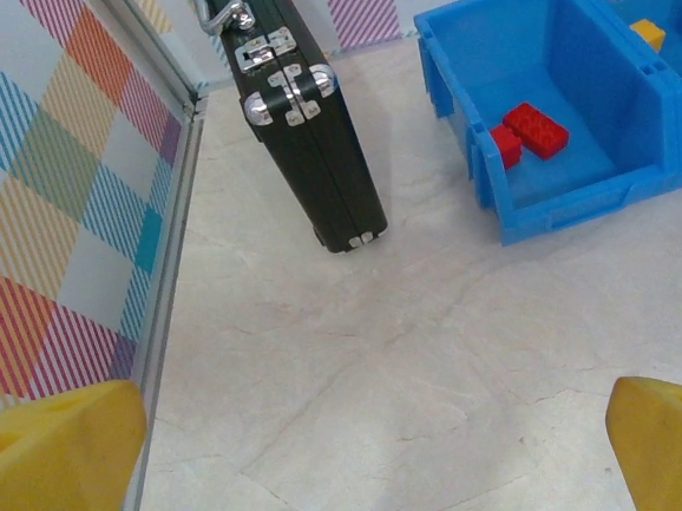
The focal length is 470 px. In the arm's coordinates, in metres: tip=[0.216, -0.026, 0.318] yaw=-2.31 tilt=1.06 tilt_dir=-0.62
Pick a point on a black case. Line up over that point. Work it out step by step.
Black case: at (310, 133)
Where the gripper would land: (457, 499)
Gap right in the image ≈ -0.068 m
Gap up in the image ≈ 0.213 m
Image right, in the arm's axes = (cos(yaw), sin(yaw)) = (cos(-2.31), sin(-2.31)) = (-0.674, -0.739)
Image up, in the arm's axes = (-sin(yaw), cos(yaw)) = (0.739, -0.674)
Move = gap right × image right + gap up × image up = -0.068 × (-0.674, -0.739) + 0.213 × (0.739, -0.674) = (0.203, -0.093) m
Target = tip + move = (0.216, -0.026) + (0.203, -0.093) = (0.419, -0.119) m
Distance to move = √(0.203² + (-0.093)²) = 0.223 m
Lined up before moving (within 0.02 m)? 0.223 ≥ 0.02, so no
